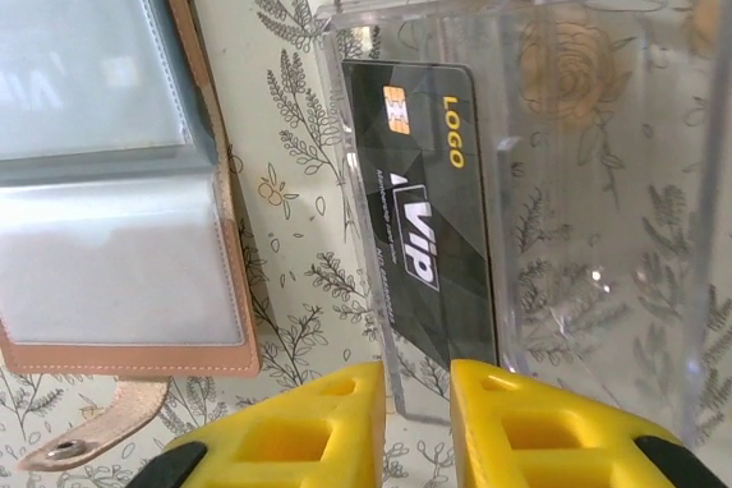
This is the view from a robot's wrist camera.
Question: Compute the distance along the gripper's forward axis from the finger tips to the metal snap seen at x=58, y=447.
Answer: 3.8 cm

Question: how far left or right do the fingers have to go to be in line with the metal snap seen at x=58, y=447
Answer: 11.2 cm left

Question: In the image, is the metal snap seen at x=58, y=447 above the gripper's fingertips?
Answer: no

